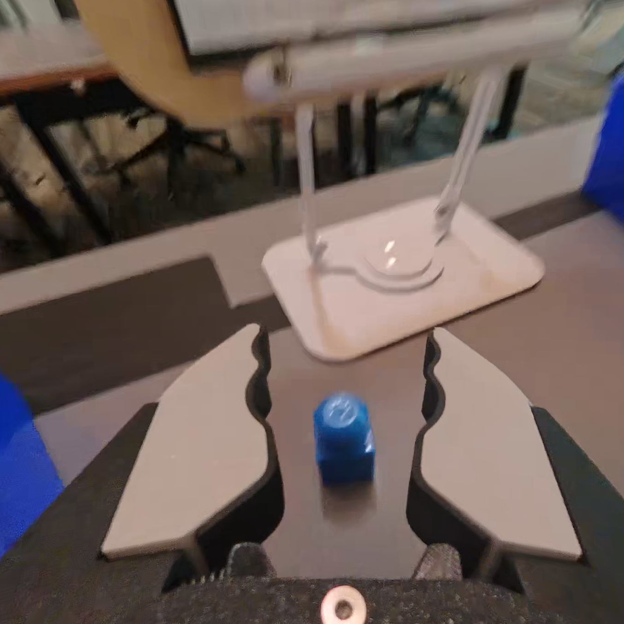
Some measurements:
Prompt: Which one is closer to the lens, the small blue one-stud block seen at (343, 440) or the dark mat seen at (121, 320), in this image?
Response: small blue one-stud block

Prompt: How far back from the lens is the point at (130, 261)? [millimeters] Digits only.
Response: 407

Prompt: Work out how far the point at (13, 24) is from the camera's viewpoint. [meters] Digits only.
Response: 4.422

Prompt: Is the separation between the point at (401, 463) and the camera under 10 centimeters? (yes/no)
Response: no

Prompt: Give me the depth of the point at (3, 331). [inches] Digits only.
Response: 13.7

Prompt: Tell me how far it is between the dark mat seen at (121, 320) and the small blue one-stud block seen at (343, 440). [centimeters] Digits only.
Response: 24.8

